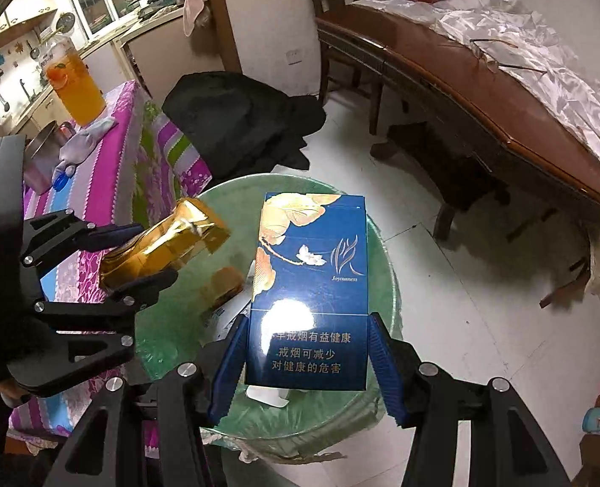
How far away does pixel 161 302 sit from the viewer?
9.77 inches

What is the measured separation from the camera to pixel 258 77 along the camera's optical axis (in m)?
1.311

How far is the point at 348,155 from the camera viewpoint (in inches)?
49.87

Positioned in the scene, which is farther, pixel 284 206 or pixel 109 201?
pixel 109 201

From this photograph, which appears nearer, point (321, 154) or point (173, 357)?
point (173, 357)

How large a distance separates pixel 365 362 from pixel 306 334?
0.098 feet

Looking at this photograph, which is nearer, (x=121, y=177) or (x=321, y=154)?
(x=121, y=177)

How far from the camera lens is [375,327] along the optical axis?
0.105 metres

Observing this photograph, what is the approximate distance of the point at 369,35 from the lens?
1.408ft

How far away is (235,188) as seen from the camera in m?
0.272

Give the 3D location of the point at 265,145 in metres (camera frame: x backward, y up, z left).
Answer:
(-1.210, 0.480, 0.172)

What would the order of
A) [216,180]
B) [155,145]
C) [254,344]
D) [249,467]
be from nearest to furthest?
[254,344], [155,145], [249,467], [216,180]

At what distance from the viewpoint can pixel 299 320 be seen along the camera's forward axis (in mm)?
115

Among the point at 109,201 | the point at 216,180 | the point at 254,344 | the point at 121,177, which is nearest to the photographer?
the point at 254,344

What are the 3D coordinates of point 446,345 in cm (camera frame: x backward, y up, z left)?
(-81.4, -38.0, -55.2)

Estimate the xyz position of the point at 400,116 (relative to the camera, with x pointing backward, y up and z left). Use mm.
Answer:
(-1393, 798, -617)

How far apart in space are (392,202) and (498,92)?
807 mm

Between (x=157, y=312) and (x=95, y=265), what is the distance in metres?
0.110

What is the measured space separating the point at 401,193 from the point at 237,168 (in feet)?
2.581

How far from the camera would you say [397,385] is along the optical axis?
7.0 centimetres

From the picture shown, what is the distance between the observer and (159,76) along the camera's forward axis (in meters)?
1.221

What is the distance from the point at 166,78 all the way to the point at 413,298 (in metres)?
1.840

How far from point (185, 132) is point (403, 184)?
3.591 feet
